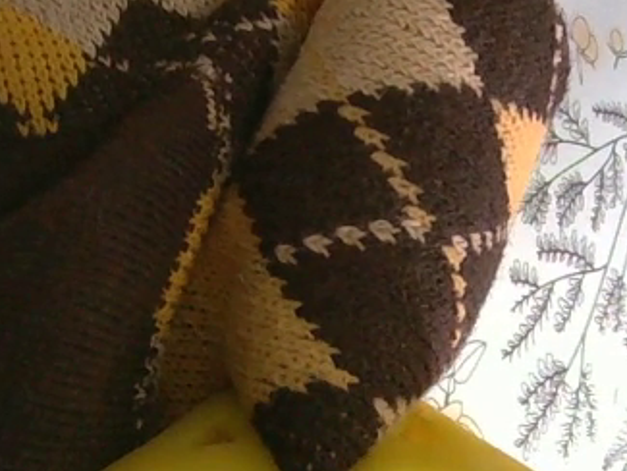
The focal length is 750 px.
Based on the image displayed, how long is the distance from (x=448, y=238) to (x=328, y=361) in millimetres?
19

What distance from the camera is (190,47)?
0.301 ft

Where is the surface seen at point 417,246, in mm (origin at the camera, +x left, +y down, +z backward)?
(-11, 1, -80)

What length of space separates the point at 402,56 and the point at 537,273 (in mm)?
102

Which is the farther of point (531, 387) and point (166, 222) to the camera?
point (531, 387)

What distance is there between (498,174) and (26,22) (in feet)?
0.190

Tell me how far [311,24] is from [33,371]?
5.6cm

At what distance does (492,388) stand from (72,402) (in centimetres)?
10.5

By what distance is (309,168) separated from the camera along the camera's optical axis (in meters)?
0.080

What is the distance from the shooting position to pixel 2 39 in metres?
0.083

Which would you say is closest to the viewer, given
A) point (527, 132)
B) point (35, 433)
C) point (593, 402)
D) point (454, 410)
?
point (35, 433)

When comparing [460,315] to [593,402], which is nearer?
[460,315]

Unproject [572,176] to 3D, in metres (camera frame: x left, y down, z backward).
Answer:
(-0.064, -0.015, -0.186)

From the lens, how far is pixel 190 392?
0.285ft

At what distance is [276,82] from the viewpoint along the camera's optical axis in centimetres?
9.5

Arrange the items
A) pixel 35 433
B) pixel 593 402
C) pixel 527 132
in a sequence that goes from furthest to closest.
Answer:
pixel 593 402 > pixel 527 132 > pixel 35 433

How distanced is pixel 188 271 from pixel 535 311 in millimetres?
107

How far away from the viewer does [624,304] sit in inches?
7.83

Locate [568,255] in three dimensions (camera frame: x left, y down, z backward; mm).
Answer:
(-61, 5, -181)

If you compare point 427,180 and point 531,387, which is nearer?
point 427,180

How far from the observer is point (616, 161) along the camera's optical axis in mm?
202

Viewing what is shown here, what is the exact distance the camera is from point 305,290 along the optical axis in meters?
0.077

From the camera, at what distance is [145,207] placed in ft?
0.256
